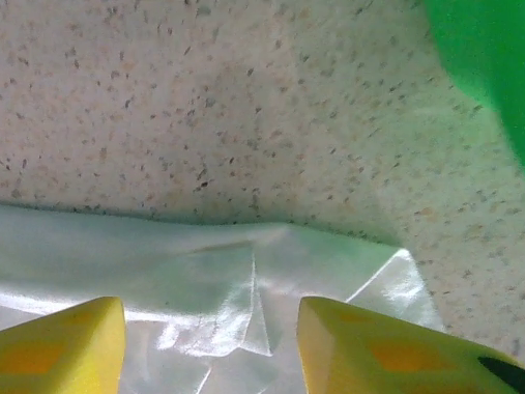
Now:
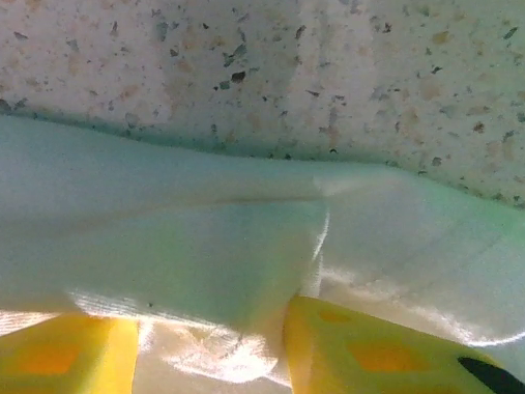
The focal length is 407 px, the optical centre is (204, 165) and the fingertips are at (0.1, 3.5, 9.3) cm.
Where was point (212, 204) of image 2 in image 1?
[191, 253]
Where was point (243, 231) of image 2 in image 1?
[210, 267]
